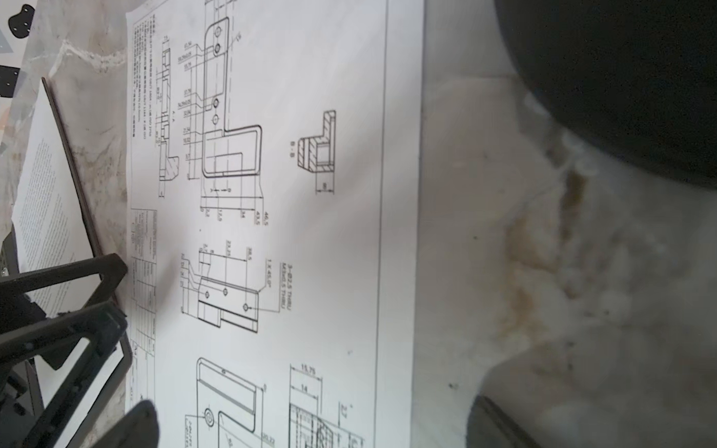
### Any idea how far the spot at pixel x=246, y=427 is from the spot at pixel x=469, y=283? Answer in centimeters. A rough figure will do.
12 cm

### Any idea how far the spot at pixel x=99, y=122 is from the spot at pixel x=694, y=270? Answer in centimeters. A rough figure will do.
32 cm

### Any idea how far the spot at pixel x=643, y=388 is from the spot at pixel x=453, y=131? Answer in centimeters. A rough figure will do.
7 cm

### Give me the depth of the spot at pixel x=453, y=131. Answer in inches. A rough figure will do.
4 in

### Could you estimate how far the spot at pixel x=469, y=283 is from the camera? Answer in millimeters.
101 mm

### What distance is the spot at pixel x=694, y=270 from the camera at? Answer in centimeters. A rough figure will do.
8 cm

